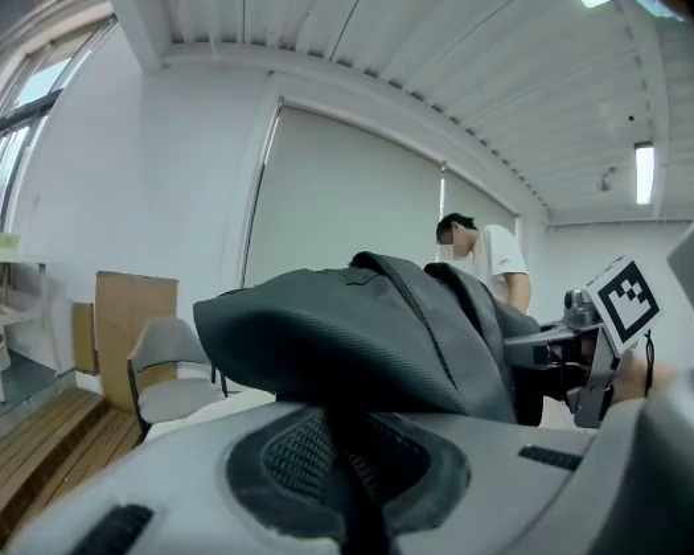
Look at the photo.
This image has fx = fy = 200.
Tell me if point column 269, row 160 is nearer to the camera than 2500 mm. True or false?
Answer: True
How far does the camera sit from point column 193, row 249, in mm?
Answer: It's about 1022 mm away.
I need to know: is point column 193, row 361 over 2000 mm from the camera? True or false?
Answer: False
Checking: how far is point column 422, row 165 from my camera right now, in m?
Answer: Roughly 1.816 m.
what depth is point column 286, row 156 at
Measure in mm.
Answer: It's roughly 1390 mm from the lens.
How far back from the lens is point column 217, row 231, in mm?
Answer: The camera is 1075 mm from point column 217, row 231.
